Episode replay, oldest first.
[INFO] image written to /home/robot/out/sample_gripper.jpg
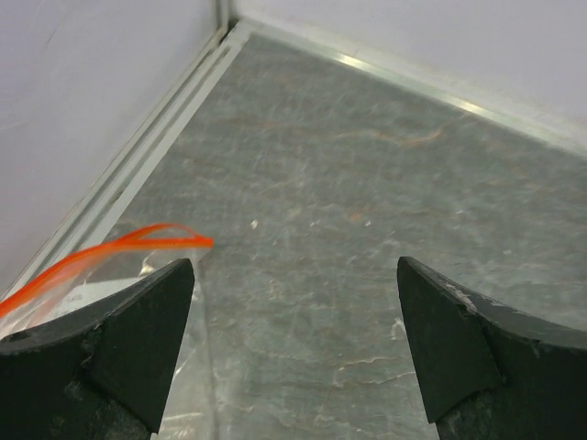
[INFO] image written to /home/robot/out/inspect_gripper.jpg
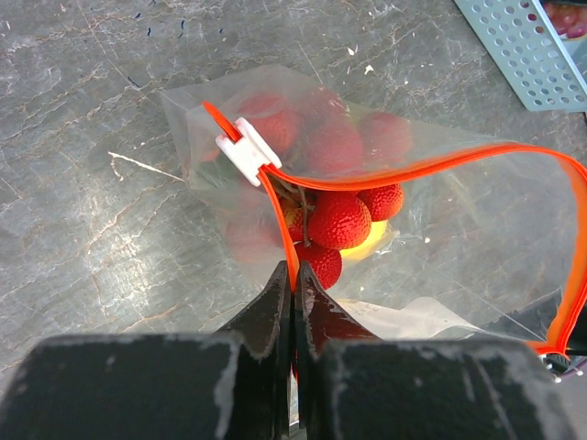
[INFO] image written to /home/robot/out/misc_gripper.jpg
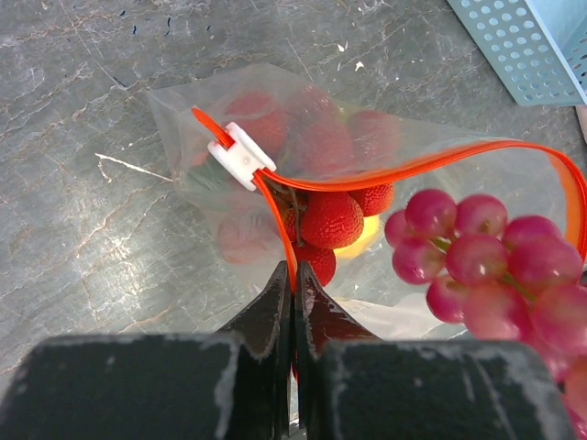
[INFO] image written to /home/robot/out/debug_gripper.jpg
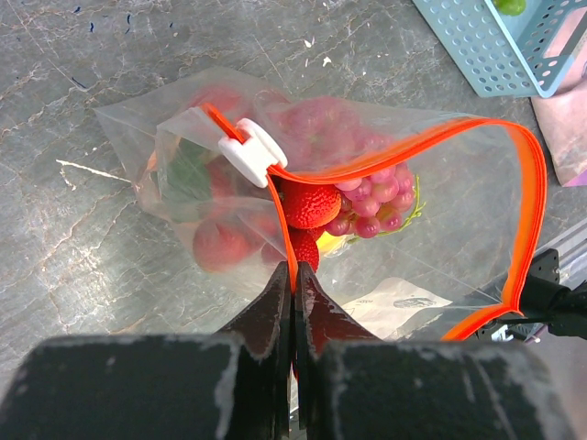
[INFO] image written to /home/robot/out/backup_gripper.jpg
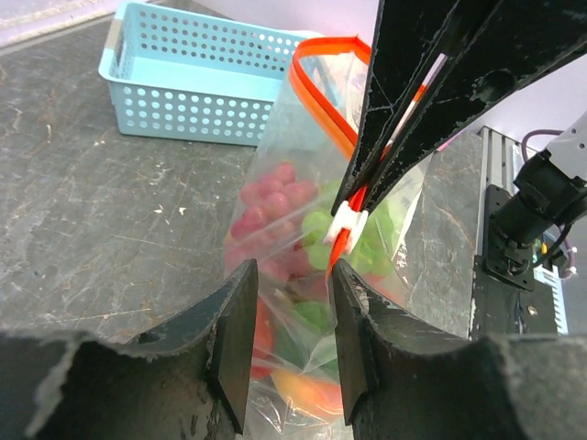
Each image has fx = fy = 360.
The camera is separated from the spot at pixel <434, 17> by 8 centimetres.
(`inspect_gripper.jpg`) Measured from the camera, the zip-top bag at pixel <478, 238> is 45 centimetres away.
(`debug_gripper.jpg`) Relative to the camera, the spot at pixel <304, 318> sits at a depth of 9 centimetres.
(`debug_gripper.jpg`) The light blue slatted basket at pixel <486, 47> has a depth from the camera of 37 centimetres.
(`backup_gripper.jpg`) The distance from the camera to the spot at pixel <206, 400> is 7 centimetres.
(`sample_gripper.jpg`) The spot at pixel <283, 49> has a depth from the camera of 58 centimetres.
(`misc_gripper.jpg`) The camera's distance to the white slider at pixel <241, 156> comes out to 18 centimetres.
